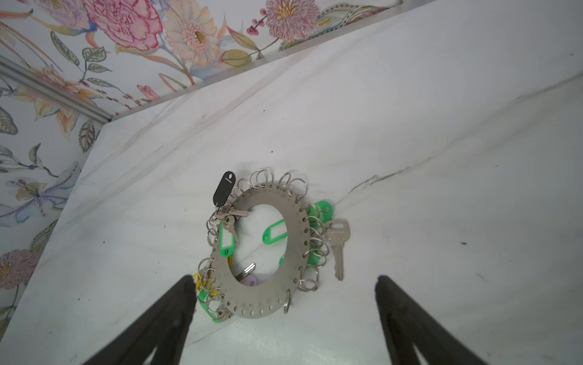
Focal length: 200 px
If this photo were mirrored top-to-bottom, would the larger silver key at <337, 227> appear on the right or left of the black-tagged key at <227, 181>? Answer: Right.
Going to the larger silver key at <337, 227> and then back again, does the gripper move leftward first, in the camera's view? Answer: No.
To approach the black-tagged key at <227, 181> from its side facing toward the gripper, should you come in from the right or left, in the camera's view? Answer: Right.
